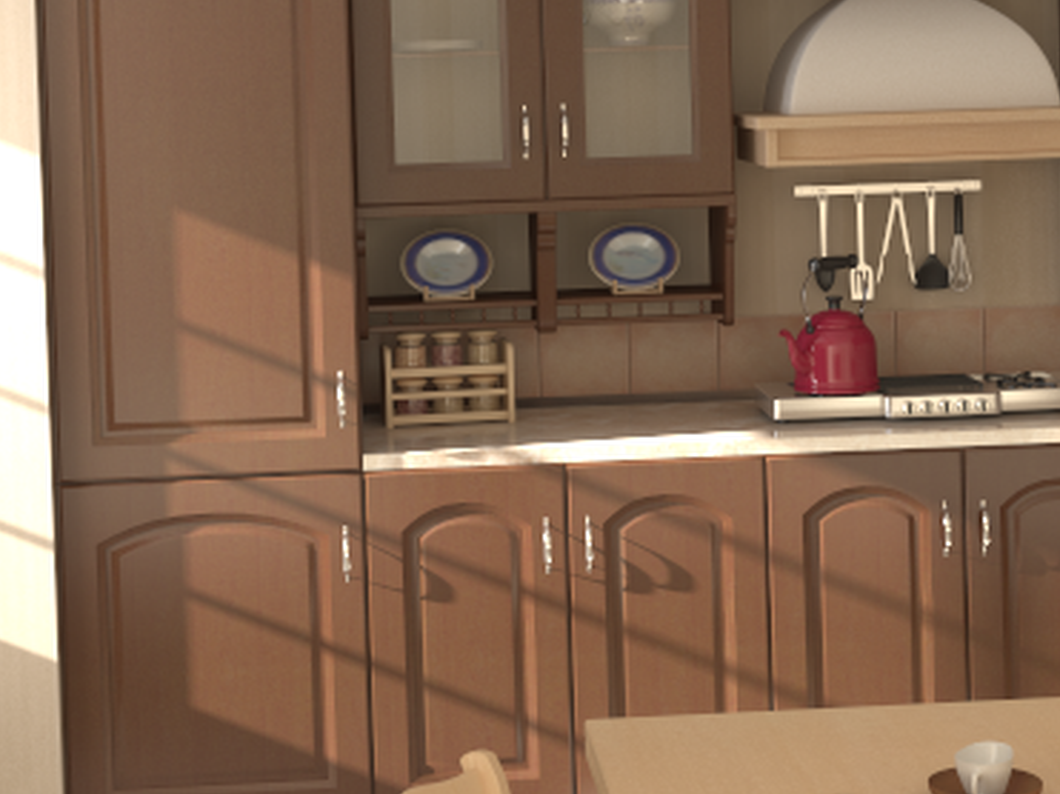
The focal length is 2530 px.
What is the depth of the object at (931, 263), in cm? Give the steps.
Opposite edges: (930, 197), (946, 289)
True size ≈ 21.0 cm
Size in pixels = sqrt((946 - 930)^2 + (289 - 197)^2) = 93 px
Depth = focal length * true size / size in pixels = 2530 * 21.0 / 93 = 571.3 cm
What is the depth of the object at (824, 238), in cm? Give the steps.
Opposite edges: (831, 195), (820, 288)
True size ≈ 21.1 cm
Size in pixels = sqrt((831 - 820)^2 + (288 - 195)^2) = 94 px
Depth = focal length * true size / size in pixels = 2530 * 21.1 / 94 = 567.9 cm
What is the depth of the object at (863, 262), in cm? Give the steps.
Opposite edges: (865, 189), (863, 304)
True size ≈ 25.9 cm
Size in pixels = sqrt((865 - 863)^2 + (304 - 189)^2) = 115 px
Depth = focal length * true size / size in pixels = 2530 * 25.9 / 115 = 569.8 cm
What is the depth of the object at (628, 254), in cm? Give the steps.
Opposite edges: (588, 259), (680, 259)
True size ≈ 20.0 cm
Size in pixels = 680 - 588 = 92 px
Depth = focal length * true size / size in pixels = 2530 * 20.0 / 92 = 550.0 cm
